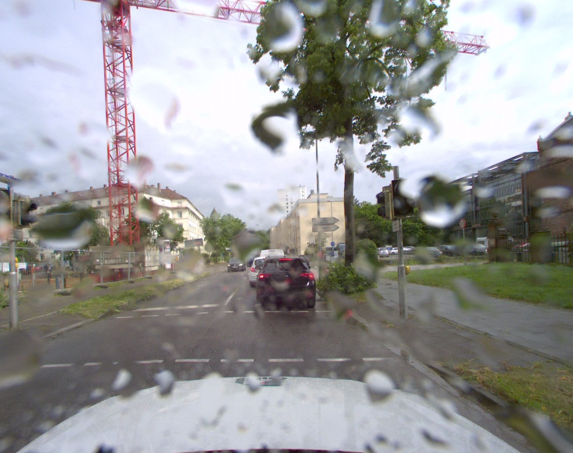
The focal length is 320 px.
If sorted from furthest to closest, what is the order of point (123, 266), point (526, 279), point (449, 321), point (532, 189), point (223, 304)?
point (532, 189) → point (123, 266) → point (526, 279) → point (223, 304) → point (449, 321)

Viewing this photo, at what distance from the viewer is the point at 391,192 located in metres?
7.08

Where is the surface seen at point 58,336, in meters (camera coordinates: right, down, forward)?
(-4.87, 2.30, 6.09)

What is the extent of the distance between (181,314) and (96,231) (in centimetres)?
4247

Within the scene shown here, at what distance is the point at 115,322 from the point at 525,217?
6951cm

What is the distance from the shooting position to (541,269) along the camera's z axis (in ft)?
47.1

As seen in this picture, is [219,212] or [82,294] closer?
[82,294]

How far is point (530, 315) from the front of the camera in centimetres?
645

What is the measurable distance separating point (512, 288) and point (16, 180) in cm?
1301

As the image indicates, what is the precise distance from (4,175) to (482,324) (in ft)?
32.5

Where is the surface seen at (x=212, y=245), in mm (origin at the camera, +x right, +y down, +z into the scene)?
(-15859, 4117, 65338)

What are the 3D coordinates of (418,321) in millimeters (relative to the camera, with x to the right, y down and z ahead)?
(2671, 1951, 6657)

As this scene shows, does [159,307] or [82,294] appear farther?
[82,294]

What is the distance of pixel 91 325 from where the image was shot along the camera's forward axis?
7357 millimetres

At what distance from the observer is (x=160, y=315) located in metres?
8.40

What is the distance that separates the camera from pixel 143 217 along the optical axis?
3778 centimetres

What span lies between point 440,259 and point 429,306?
26228mm

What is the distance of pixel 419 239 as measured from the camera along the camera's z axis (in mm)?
79788

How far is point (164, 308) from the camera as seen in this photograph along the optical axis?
955cm

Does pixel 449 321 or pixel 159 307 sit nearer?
pixel 449 321

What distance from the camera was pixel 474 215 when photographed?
74.2 metres

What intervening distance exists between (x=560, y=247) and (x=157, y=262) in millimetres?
30165

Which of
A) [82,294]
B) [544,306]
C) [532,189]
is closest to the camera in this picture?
[544,306]
